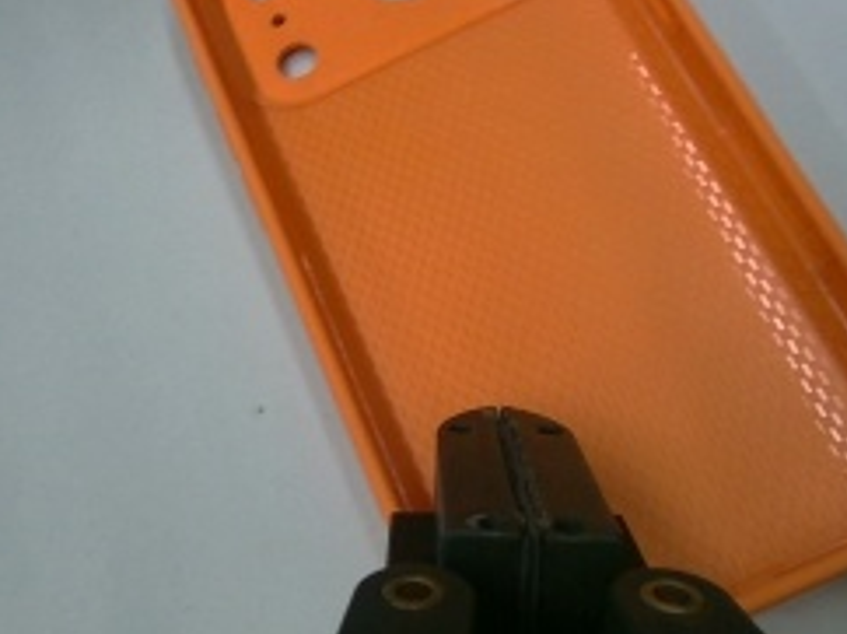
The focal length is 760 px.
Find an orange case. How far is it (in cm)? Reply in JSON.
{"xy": [565, 250], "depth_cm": 12.2}
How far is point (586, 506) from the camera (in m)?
0.076
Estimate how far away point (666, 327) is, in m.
0.116
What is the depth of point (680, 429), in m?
0.111
